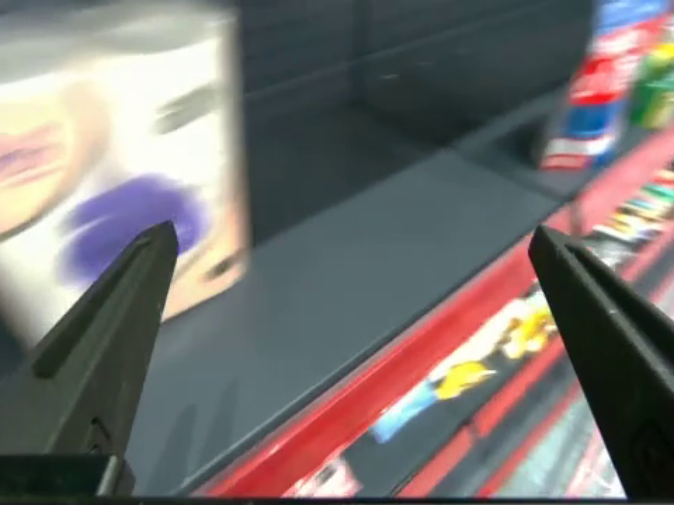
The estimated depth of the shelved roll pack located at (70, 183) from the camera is 0.245 m.
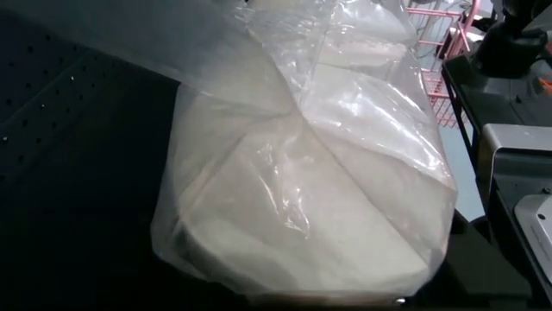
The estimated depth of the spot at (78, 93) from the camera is 0.353 m.
